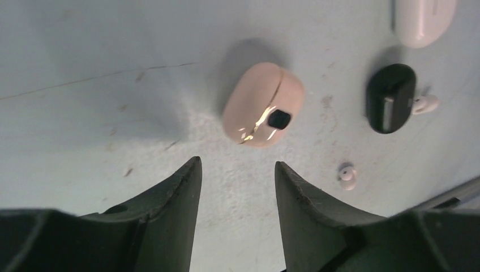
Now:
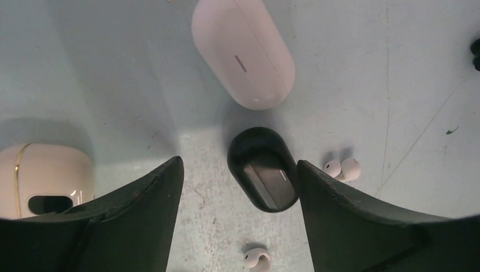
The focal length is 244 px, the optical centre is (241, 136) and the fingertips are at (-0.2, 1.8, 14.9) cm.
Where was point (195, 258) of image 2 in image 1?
[310, 174]
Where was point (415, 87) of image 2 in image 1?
out of view
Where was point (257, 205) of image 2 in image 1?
[374, 127]
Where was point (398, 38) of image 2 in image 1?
out of view
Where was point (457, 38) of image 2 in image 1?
out of view
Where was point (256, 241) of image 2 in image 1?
[349, 161]
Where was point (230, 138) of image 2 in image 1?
[375, 70]
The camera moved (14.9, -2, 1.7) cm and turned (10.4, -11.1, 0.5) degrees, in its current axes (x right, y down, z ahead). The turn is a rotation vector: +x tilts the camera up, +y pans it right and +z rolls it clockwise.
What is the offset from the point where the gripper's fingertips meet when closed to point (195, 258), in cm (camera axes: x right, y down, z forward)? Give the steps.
Match in image 1: (310, 174)
Lens distortion: small
Without the rotation = (310, 174) rotated by (-10.4, 11.1, -0.5) degrees = (370, 226)
Parallax in x = 370 - 195 = 175 px
Pixels from centre = 370 - 241 = 129 px
Depth = (focal length * move right - pixels from centre * move ahead) / parallax = (244 * 14.9 - 129 * 1.7) / 175 = (3635.6 - 219.3) / 175 = 3416.3 / 175 = 19.5 cm
Right of the camera = (x - centre x) * depth / focal length = (195 - 241) * 19.5 / 244 = -3.7 cm
Down from the camera = (y - centre y) * depth / focal length = (258 - 136) * 19.5 / 244 = 9.8 cm
Offset = (right, down, depth) - fingertips = (-3.7, 9.8, 19.5) - (-0.2, 1.8, 14.9) = (-3.5, 8.0, 4.6) cm
Between the fingers? no
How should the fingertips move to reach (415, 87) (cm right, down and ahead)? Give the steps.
Match in image 1: out of view, so can't triangulate
Depth ~ 18.4 cm
Right of the camera ~ 13.3 cm
Down from the camera ~ -3.7 cm
Offset = (right, down, depth) - fingertips = (13.3, -3.7, 18.4) - (-0.2, 1.8, 14.9) = (13.5, -5.5, 3.5) cm
Between the fingers? no
